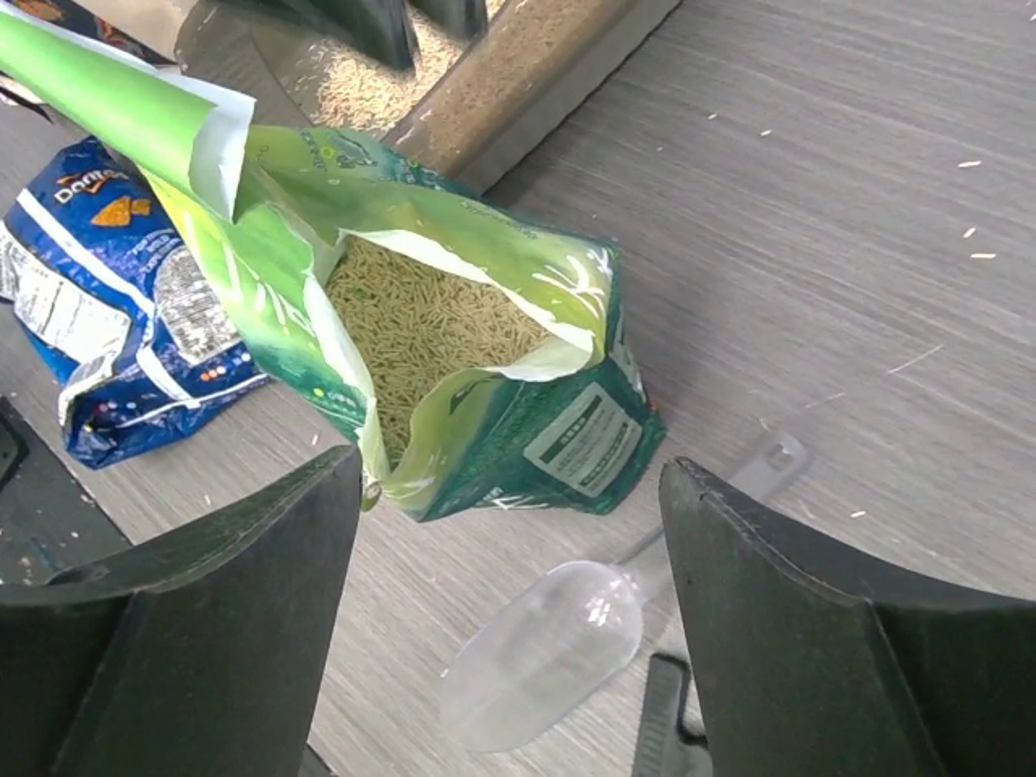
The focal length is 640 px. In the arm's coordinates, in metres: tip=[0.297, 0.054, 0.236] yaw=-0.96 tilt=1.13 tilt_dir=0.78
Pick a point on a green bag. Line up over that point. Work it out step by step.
Green bag: pixel (559, 429)
Going straight down, the gripper lands at: (642, 507)
Gap right in the picture ≈ -0.019 m
Gap up in the picture ≈ 0.027 m
Picture right, in the arm's axes = (cos(yaw), sin(yaw)) = (cos(-0.96), sin(-0.96)) = (0.574, -0.819)
Picture up, in the arm's axes = (-sin(yaw), cos(yaw)) = (0.819, 0.574)
Move = gap right * picture right + gap up * picture up = -0.019 * (0.574, -0.819) + 0.027 * (0.819, 0.574) = (0.011, 0.031) m
Target = tip + move = (0.297, 0.054) + (0.011, 0.031) = (0.308, 0.085) m
Distance to move = sqrt(0.011^2 + 0.031^2) = 0.033 m
Already lined up (within 0.02 m)? 0.033 >= 0.02, so no
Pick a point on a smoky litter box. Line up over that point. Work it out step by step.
Smoky litter box: pixel (479, 104)
Going straight down, the gripper lands at: (642, 507)
Gap right in the picture ≈ -0.069 m
Gap up in the picture ≈ 0.215 m
Picture right, in the arm's axes = (cos(yaw), sin(yaw)) = (cos(-0.96), sin(-0.96)) = (0.574, -0.819)
Picture up, in the arm's axes = (-sin(yaw), cos(yaw)) = (0.819, 0.574)
Move = gap right * picture right + gap up * picture up = -0.069 * (0.574, -0.819) + 0.215 * (0.819, 0.574) = (0.136, 0.180) m
Target = tip + move = (0.297, 0.054) + (0.136, 0.180) = (0.433, 0.234) m
Distance to move = sqrt(0.136^2 + 0.180^2) = 0.226 m
Already lined up (within 0.02 m)? 0.226 >= 0.02, so no
